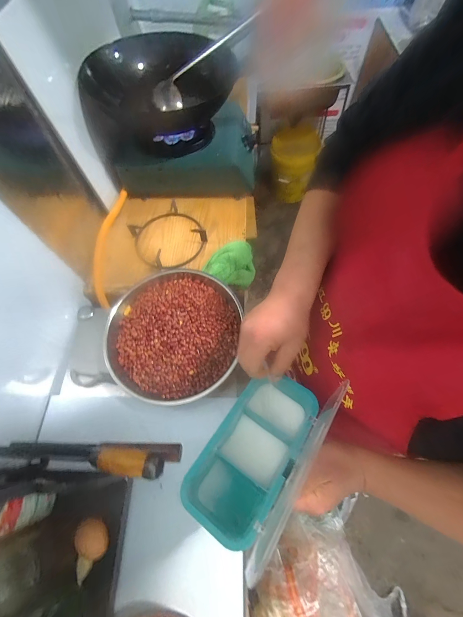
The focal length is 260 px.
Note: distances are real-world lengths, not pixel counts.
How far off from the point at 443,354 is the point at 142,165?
0.752 metres

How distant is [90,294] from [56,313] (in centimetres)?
8.8

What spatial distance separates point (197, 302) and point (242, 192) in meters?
0.521

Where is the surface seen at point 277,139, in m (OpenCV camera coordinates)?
(0.290, -1.056, 1.649)

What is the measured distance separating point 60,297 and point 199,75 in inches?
25.46

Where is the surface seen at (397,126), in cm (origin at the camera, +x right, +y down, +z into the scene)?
(18.3, -20.1, 29.1)

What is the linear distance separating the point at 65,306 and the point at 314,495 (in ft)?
2.134

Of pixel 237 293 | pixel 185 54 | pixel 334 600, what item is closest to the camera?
pixel 237 293

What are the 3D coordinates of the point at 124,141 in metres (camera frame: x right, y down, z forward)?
(-0.268, -0.419, 0.660)

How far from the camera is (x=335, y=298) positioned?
34.0cm

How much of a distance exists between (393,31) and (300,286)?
5.472 ft

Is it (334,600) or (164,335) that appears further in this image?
(334,600)

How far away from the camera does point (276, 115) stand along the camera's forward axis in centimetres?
162.0

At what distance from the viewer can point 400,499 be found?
29.5cm

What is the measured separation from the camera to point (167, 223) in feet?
2.432

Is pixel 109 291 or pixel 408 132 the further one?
pixel 109 291

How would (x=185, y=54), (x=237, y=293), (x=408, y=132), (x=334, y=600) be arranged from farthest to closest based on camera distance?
1. (x=334, y=600)
2. (x=185, y=54)
3. (x=237, y=293)
4. (x=408, y=132)

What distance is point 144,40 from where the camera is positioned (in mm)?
681

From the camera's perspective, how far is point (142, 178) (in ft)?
2.418

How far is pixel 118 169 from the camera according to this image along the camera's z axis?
702 millimetres

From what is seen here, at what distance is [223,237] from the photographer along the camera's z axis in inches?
28.29

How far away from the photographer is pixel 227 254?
0.659m

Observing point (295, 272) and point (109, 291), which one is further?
point (109, 291)
